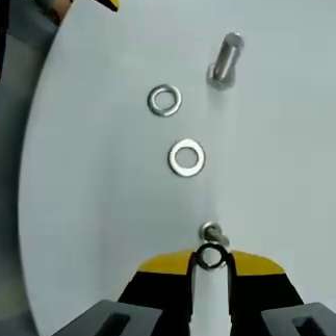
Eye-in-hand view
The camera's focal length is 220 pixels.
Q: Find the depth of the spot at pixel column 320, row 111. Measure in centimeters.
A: From the viewpoint of this photo, the spot at pixel column 320, row 111 is 21.8 cm away.
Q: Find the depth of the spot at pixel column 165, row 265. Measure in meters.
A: The spot at pixel column 165, row 265 sits 0.091 m from the camera.
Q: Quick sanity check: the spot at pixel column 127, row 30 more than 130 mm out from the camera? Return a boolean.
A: true
